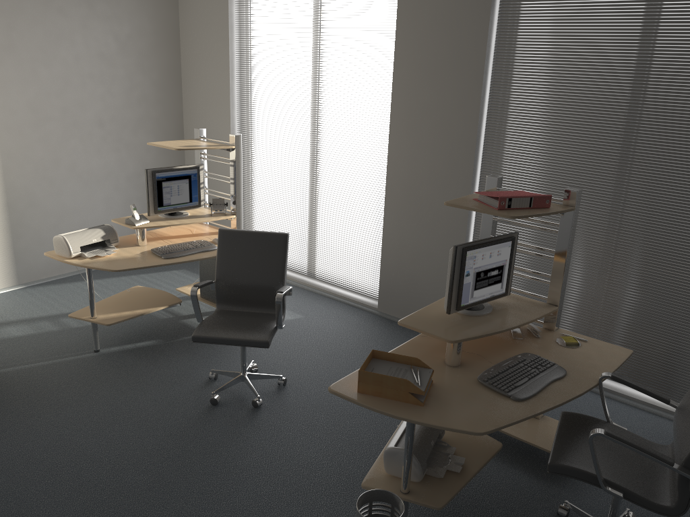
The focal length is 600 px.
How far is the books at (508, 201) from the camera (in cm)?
324.3
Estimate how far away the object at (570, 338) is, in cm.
339.9
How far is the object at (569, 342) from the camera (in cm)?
333.4
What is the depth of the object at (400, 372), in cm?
277.0
